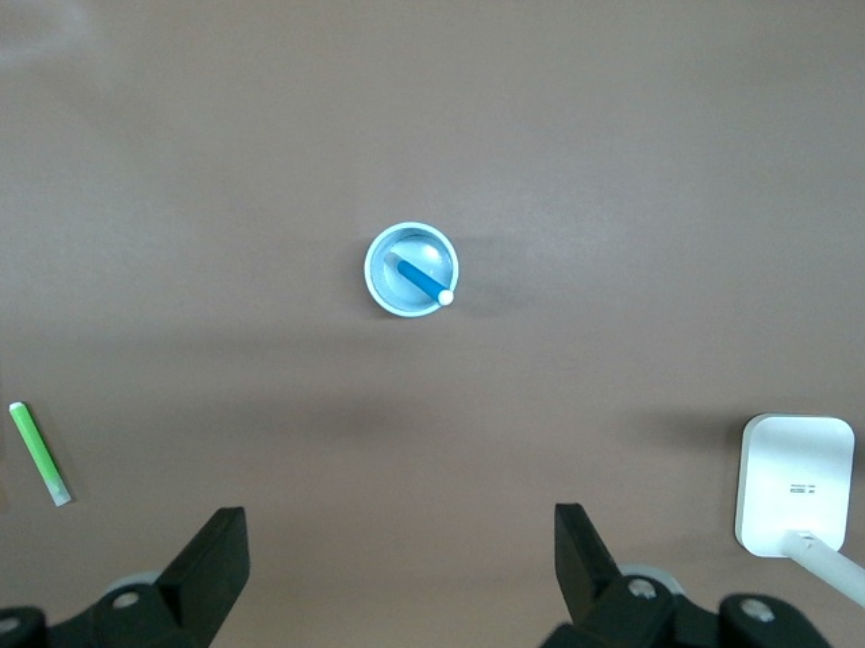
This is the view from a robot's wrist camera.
<question>In the robot's wrist image, does the tool tip move up or down to aim at the blue marker near [422, 280]?</question>
<answer>up</answer>
